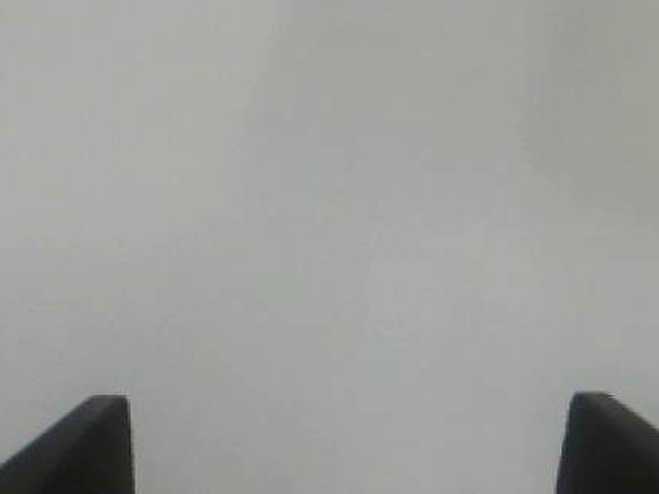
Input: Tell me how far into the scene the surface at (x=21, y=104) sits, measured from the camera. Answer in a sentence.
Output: Relative to the camera, the surface at (x=21, y=104) sits at a depth of 45.0 centimeters.
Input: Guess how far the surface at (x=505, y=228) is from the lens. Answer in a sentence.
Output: Seen from the camera, the surface at (x=505, y=228) lies at a depth of 41.0 centimeters.
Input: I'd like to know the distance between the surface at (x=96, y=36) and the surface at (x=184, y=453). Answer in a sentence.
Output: The Euclidean distance from the surface at (x=96, y=36) to the surface at (x=184, y=453) measures 26.8 centimeters.
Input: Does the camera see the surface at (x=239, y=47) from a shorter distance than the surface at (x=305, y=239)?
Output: No.
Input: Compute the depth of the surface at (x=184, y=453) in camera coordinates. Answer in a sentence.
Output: The z-distance from the camera to the surface at (x=184, y=453) is 34.5 centimeters.
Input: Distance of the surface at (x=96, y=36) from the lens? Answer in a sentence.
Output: The surface at (x=96, y=36) is at a depth of 48.1 centimeters.
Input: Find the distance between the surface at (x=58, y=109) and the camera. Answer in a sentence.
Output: Along the camera's viewing axis, the surface at (x=58, y=109) is 44.8 centimeters out.
